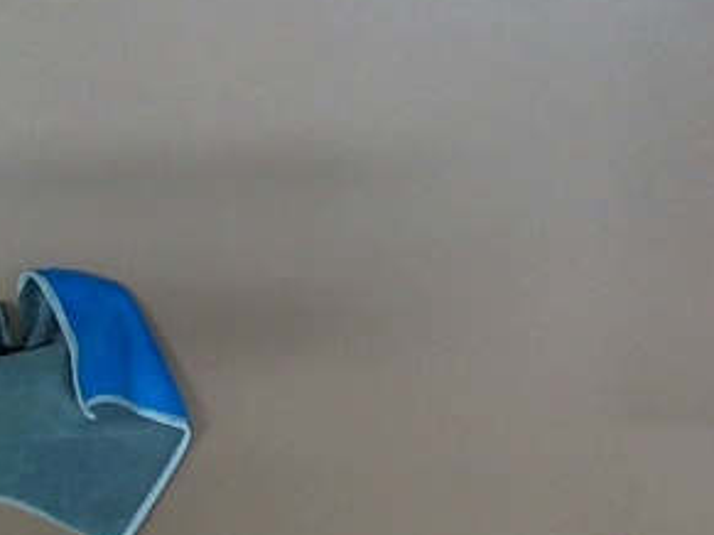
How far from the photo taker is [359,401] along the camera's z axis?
64.7 cm

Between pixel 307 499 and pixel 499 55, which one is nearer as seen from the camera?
pixel 499 55

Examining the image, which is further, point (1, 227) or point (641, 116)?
point (1, 227)

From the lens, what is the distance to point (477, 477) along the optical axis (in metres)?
0.66

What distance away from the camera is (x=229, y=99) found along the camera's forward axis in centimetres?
59.8

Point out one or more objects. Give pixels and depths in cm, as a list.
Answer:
- cloth (50,411): 63.5 cm

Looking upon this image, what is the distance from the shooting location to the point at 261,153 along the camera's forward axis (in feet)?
1.99

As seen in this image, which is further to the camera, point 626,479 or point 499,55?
point 626,479

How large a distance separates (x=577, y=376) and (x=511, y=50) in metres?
0.22

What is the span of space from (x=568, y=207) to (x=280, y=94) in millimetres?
196

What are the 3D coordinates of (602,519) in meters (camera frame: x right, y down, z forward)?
(0.170, 0.174, 0.662)

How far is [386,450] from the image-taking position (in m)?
0.66

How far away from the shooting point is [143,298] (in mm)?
636

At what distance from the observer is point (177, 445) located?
656 mm

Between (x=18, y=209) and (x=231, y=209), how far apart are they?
0.14 meters

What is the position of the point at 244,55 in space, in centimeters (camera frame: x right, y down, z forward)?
(-7.0, -13.3, 59.0)

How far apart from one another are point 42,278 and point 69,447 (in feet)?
0.41

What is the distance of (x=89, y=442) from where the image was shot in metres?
0.66
